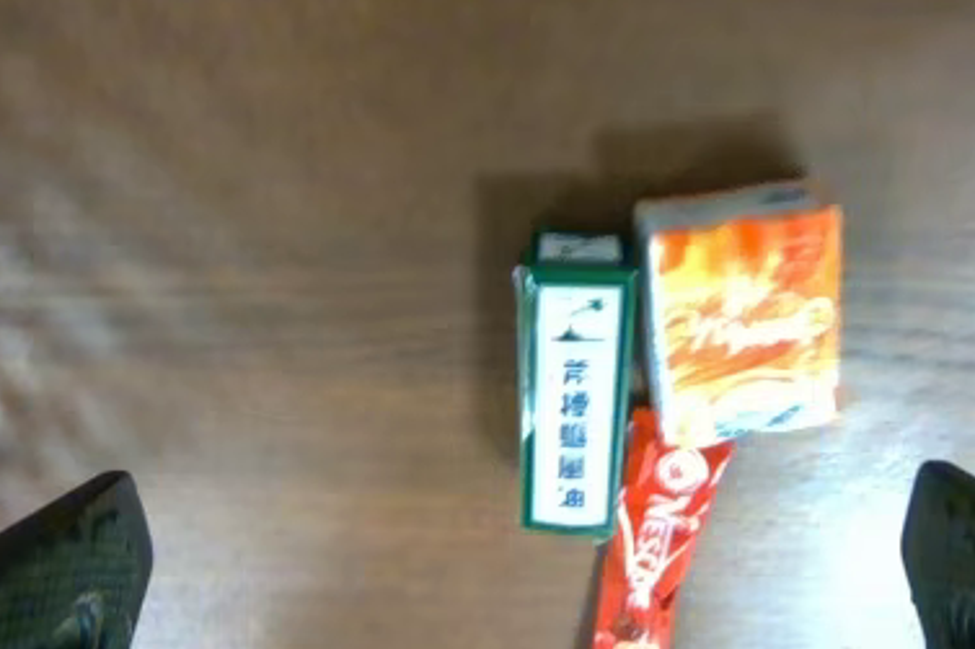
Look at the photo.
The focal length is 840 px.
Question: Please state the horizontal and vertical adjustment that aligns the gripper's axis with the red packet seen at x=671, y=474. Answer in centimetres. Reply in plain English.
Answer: To center the red packet seen at x=671, y=474 on the tool axis, the gripper moves 4.7 centimetres right and 13.0 centimetres down.

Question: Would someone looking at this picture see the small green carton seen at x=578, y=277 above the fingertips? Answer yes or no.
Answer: Yes.

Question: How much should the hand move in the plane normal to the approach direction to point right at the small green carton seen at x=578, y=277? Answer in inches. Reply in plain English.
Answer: Aligning the claw with the small green carton seen at x=578, y=277 in gripper coordinates takes 0.5 inches right and 1.8 inches down.

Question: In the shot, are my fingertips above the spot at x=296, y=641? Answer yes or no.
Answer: Yes.

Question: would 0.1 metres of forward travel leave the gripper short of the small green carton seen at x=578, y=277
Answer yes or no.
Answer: Yes

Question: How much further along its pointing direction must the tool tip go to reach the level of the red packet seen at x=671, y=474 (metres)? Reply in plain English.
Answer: The forward offset of the red packet seen at x=671, y=474 from the gripper's fingertips along the tool axis is 0.145 metres.

